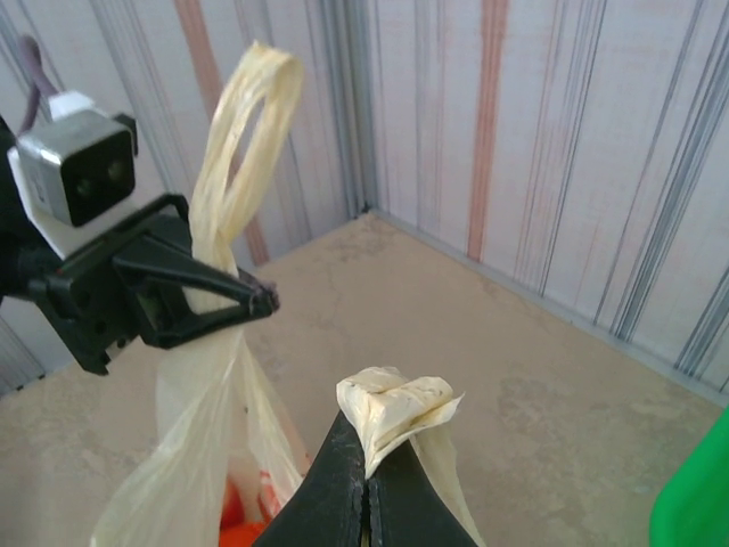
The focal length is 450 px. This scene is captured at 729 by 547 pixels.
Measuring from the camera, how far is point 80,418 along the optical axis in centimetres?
58.4

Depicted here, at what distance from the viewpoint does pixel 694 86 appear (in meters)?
0.439

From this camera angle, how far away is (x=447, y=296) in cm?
70.6

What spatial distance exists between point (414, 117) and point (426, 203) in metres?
0.158

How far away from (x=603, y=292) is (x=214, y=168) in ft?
1.951

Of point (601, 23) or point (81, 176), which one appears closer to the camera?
point (81, 176)

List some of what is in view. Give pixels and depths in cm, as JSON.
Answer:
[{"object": "folded cream wad", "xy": [396, 410], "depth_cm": 7.2}]

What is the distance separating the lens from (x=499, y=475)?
47.5 cm

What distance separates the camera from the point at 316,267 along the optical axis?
2.620ft

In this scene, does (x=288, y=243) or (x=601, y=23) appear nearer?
(x=601, y=23)

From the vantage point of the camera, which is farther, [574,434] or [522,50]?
[522,50]

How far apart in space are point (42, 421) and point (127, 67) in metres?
0.490

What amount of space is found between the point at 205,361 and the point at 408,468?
21.0cm

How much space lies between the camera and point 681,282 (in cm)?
53.0

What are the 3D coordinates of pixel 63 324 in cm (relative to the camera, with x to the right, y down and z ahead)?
(-14.7, 2.6, 21.8)

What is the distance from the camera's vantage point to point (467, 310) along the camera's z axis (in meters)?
0.676

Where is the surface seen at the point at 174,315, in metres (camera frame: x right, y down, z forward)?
(-0.104, 0.025, 0.250)

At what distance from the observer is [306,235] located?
3.095 feet
